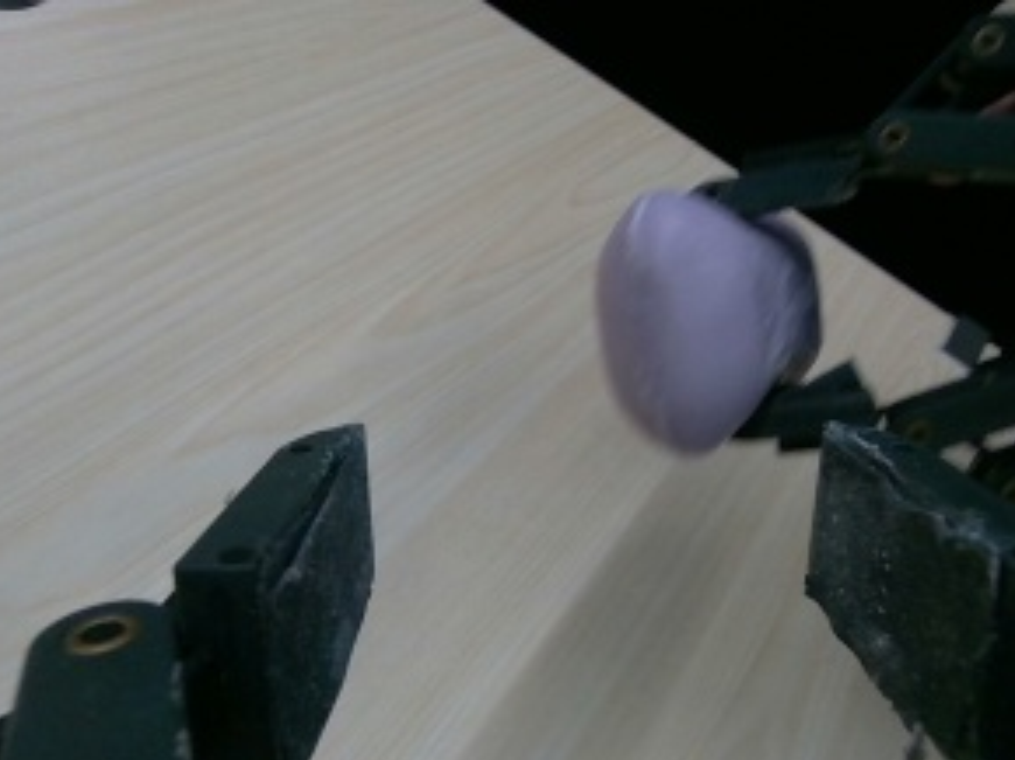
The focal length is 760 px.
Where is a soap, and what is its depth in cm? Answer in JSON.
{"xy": [701, 323], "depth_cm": 14.8}
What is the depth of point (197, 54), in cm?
36.9
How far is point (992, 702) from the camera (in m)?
0.068
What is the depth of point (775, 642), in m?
0.268
